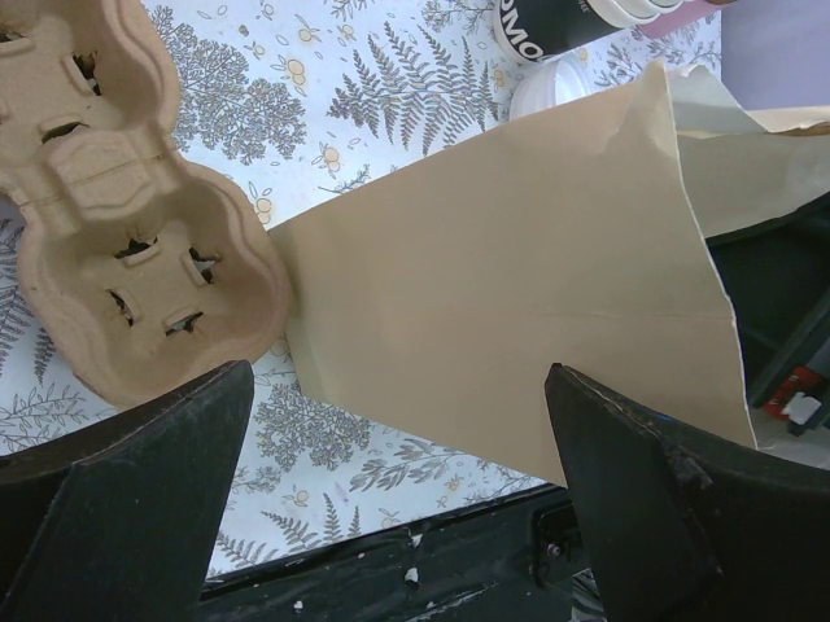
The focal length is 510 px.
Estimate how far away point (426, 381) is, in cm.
20.6
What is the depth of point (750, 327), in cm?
17.1
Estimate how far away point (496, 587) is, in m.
0.433
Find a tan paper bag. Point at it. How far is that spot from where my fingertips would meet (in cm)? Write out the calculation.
Where the fingertips would meet: pixel (400, 377), depth ≈ 14.9 cm
Tan paper bag: pixel (537, 245), depth ≈ 13.9 cm
Forward = object depth - fingertip depth = 13.9 - 14.9 = -1.0 cm
Right of the fingertips ≈ 3.8 cm
Down from the fingertips ≈ -3.7 cm
Straight-line distance = sqrt(forward^2 + right^2 + down^2) = sqrt((-1.0)^2 + 3.8^2 + (-3.7)^2) = 5.4 cm
